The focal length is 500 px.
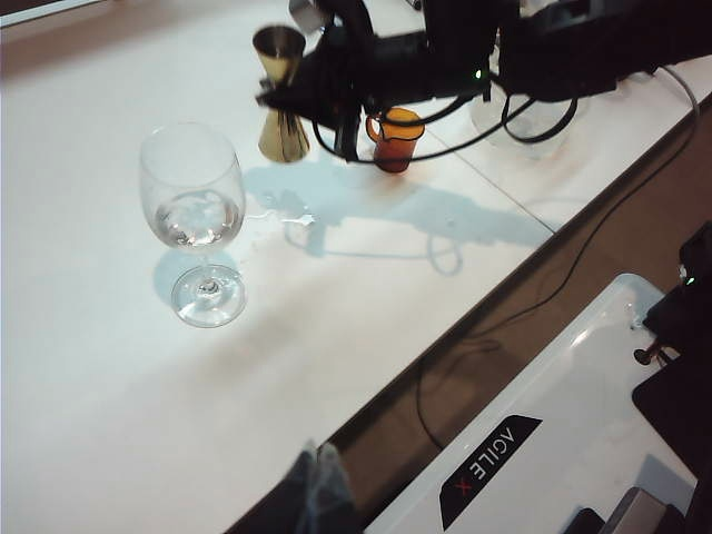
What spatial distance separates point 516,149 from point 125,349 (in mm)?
563

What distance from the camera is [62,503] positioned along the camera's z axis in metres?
0.407

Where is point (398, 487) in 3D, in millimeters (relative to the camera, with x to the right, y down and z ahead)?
(83, 547, 1264)

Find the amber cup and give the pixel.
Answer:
(396,135)

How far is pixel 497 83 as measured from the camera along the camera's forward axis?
407 millimetres

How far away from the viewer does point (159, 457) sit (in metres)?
0.436

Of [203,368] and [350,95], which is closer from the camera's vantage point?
[350,95]

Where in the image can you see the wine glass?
(193, 199)

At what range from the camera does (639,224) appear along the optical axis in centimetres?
191.4

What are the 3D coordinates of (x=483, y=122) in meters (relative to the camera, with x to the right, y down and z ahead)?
(0.171, -0.211, 0.734)

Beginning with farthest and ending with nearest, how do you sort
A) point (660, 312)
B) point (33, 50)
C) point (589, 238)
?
point (589, 238)
point (33, 50)
point (660, 312)

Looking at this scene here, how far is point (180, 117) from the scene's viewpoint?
0.656 metres

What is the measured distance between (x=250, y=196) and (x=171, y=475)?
317mm

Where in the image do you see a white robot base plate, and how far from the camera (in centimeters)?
[555, 424], 53.3 centimeters

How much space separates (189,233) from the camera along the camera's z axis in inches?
15.04

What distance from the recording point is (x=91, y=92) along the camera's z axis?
65.4 centimetres

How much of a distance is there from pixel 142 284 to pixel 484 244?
394 mm

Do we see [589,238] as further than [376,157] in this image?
Yes

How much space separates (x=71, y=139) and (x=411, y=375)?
1.066m

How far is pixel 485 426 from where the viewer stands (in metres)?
0.514
